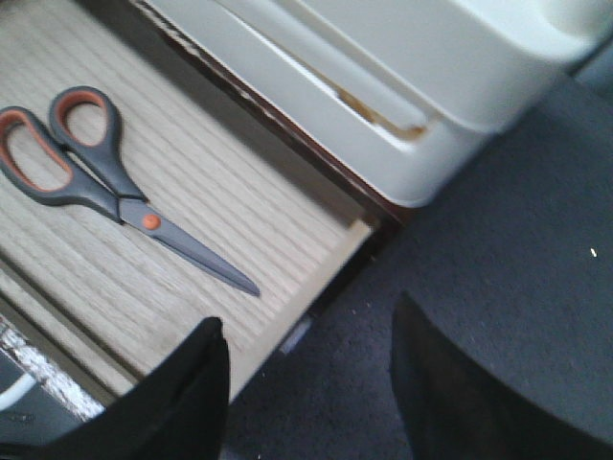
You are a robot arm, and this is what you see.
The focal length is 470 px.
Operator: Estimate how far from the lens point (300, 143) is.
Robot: 23.1 cm
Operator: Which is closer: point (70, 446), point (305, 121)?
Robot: Point (70, 446)
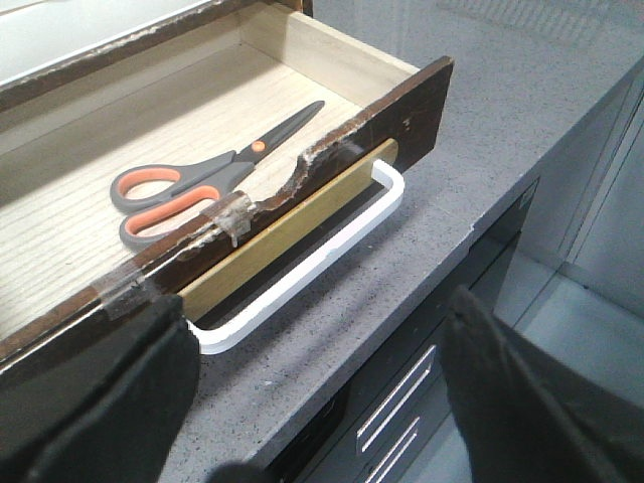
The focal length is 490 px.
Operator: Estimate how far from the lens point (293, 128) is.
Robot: 38.6 cm
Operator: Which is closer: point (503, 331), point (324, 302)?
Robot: Point (503, 331)
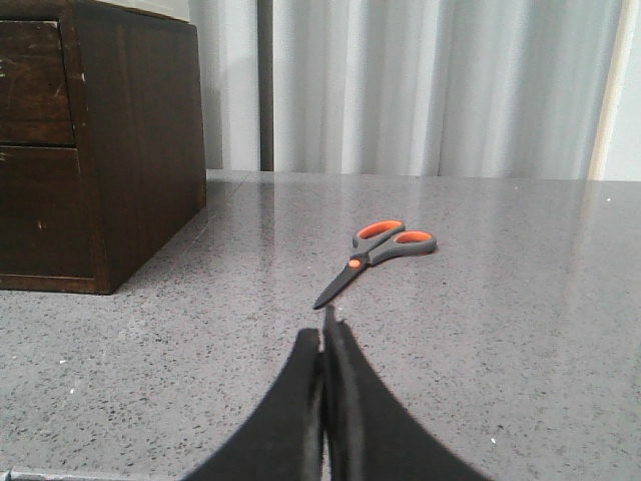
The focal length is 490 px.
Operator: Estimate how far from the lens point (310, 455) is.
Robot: 6.7 cm
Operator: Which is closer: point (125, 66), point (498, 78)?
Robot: Point (125, 66)
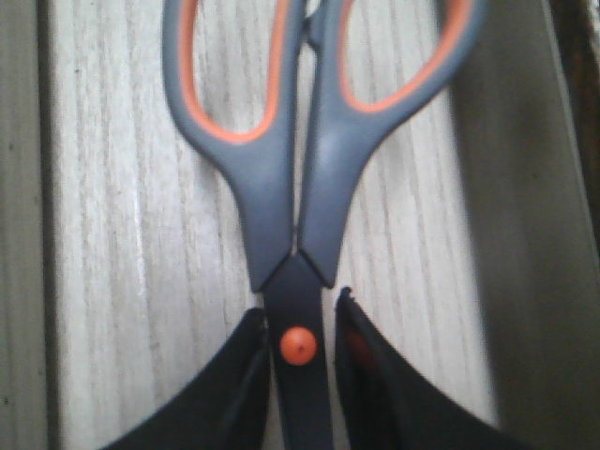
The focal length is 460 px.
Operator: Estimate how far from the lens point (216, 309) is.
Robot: 15.6 cm
